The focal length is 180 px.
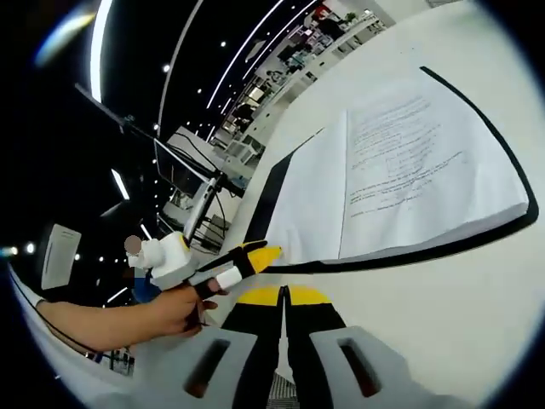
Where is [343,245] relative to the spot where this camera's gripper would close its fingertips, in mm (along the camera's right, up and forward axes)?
(58, 26, 41)

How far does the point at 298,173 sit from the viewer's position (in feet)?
1.179

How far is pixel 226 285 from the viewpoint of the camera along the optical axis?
210 millimetres

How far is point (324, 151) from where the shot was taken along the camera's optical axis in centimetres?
30.7

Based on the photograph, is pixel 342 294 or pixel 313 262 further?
pixel 313 262

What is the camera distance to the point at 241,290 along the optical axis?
12.22 inches

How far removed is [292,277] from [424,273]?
0.159m

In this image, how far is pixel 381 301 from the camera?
0.371 feet

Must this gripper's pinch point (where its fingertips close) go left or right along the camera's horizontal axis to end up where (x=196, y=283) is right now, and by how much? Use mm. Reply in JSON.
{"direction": "left", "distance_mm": 113}

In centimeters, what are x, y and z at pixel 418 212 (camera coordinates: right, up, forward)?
(10.9, -0.3, 11.1)

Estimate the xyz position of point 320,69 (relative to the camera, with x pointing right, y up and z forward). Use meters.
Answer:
(0.501, 1.724, 1.692)

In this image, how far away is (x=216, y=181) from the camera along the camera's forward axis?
0.572 meters

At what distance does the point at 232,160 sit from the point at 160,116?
6.501 ft

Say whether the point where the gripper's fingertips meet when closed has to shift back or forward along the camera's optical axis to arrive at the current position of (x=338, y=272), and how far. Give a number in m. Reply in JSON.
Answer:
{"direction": "forward", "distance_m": 0.041}

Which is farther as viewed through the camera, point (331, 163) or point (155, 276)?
point (331, 163)

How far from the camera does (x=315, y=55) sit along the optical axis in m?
2.236

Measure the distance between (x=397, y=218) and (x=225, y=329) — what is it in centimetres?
14.4

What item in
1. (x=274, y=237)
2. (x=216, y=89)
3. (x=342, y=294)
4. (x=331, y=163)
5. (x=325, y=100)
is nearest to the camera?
(x=342, y=294)

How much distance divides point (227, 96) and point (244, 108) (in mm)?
1096

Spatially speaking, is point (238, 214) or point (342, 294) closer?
point (342, 294)

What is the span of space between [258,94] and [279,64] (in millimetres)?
1443

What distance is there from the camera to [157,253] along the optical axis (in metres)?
0.189

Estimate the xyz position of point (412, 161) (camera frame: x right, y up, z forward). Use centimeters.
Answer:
(12.9, 4.6, 13.6)

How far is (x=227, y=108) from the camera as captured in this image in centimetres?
496.2

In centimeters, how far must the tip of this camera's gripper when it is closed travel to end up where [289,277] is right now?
10.2

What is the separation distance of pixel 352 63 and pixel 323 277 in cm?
75.6

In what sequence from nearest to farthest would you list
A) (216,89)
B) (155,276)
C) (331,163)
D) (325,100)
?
(155,276) < (331,163) < (325,100) < (216,89)
